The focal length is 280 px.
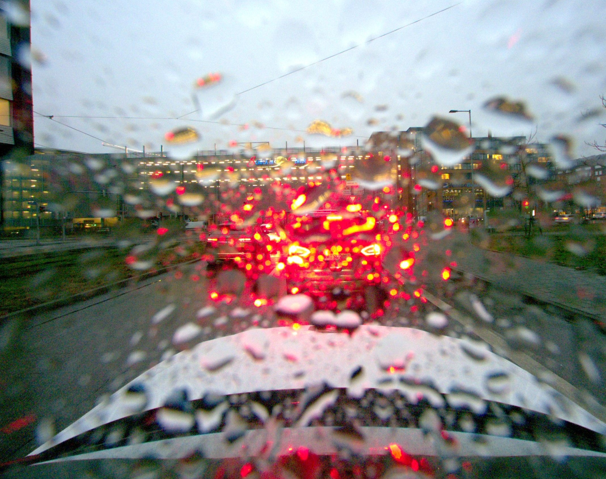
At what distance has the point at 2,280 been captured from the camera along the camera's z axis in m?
8.40

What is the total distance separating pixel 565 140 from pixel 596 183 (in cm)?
2490

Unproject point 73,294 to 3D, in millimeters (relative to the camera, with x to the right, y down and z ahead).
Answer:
(-4663, 1078, 6194)

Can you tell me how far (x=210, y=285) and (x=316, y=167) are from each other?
19025mm

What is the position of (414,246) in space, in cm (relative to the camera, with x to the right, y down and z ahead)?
(564, 34, 1339)

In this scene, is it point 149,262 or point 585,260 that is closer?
point 585,260

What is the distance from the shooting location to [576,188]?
29080 mm

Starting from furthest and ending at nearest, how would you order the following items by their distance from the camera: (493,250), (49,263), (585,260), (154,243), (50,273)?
(154,243) > (49,263) > (493,250) > (50,273) > (585,260)

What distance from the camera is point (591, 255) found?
25.2 ft

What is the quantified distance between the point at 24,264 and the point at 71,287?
756 cm

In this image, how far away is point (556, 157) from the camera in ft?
41.7

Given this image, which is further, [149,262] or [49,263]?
[49,263]

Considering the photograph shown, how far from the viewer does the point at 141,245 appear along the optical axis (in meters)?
21.3

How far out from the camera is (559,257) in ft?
25.7

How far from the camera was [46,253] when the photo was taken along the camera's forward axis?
17805 mm

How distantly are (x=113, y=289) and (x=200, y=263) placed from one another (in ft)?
12.4

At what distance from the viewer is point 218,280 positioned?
10.2 metres

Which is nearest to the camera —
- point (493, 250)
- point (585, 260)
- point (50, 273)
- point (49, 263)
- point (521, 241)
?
point (585, 260)

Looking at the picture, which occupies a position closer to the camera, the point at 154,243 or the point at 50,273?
the point at 50,273

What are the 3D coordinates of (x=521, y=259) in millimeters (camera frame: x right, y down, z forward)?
(6798, 620, 8018)

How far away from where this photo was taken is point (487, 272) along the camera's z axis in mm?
7039

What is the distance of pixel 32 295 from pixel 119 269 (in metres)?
3.41

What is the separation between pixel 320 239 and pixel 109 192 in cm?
4038
